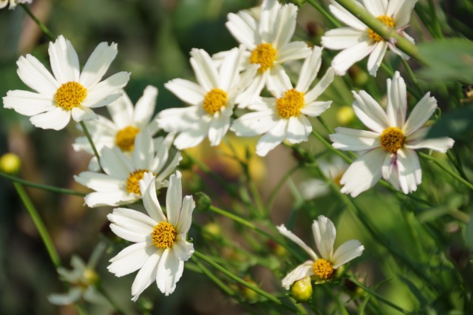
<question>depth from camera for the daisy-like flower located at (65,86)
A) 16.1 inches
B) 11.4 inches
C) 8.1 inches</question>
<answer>A</answer>
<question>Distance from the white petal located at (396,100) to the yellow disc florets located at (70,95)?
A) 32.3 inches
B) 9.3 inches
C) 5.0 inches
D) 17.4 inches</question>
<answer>C</answer>
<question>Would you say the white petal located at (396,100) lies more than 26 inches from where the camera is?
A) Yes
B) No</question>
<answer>B</answer>
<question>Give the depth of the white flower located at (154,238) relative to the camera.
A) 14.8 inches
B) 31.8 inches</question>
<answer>A</answer>
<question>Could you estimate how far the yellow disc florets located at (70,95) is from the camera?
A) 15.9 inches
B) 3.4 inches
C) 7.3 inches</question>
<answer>A</answer>
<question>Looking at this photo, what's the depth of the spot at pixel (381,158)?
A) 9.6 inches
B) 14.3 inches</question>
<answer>B</answer>
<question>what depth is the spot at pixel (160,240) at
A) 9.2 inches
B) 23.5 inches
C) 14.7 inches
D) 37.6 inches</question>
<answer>C</answer>
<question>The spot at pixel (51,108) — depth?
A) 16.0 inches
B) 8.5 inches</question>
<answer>A</answer>
